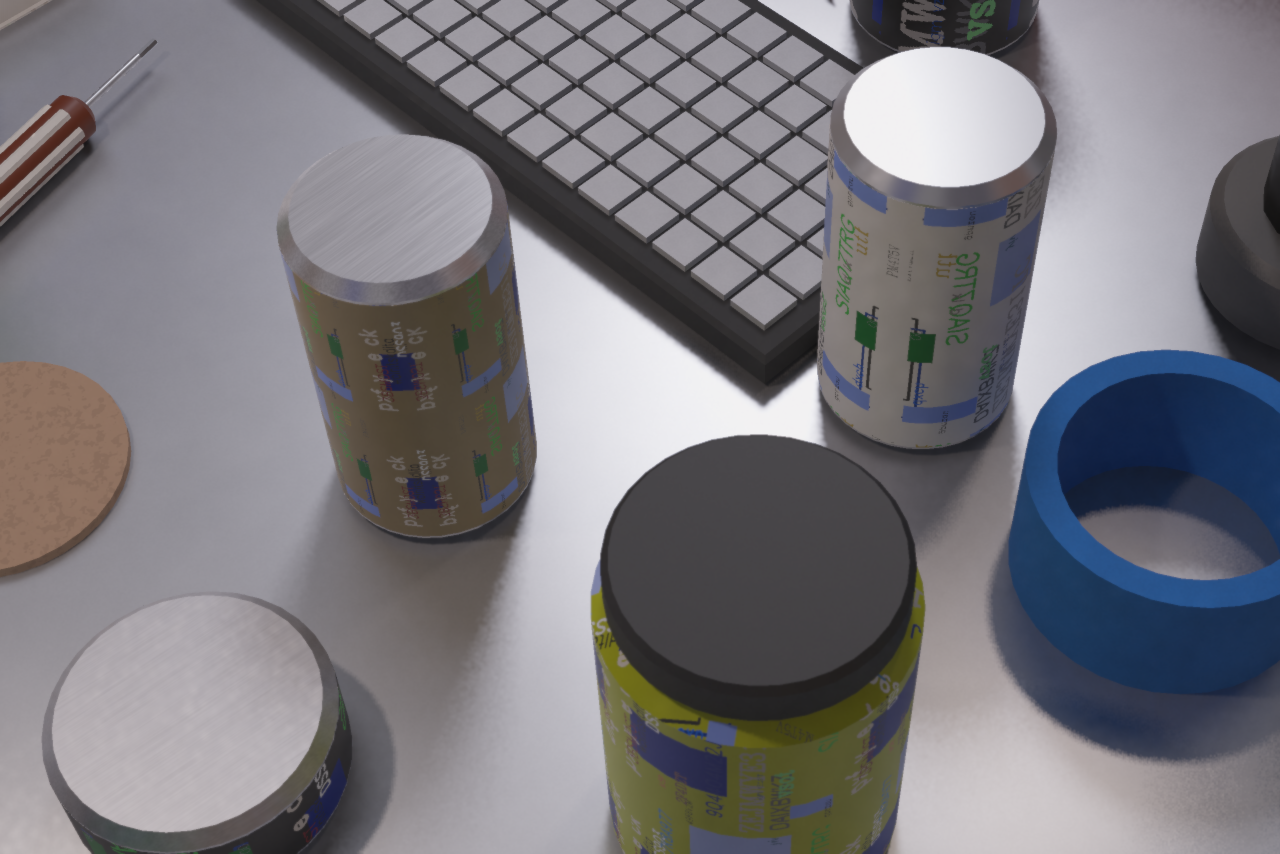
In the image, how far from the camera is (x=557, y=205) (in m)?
0.73

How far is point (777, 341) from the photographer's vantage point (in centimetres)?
68.6

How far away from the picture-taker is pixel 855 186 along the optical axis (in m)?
0.59

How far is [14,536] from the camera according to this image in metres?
0.66

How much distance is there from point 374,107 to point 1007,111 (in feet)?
0.92

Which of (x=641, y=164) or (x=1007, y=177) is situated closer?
(x=1007, y=177)

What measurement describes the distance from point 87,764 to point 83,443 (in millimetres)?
144

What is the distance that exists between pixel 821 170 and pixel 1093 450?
0.497ft

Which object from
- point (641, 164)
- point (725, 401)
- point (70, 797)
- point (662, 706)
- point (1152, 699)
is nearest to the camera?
point (662, 706)

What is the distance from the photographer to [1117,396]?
63.3 centimetres

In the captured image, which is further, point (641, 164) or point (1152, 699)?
point (641, 164)

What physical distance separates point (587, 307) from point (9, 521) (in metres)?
0.21

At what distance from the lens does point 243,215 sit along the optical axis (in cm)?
75.0

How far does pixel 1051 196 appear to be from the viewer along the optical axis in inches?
29.21

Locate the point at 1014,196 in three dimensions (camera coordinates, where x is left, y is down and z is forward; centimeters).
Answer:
(-10.7, -6.6, 58.3)

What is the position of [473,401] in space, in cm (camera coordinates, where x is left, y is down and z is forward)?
(5.0, -0.8, 60.9)

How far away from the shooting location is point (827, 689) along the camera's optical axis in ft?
1.56
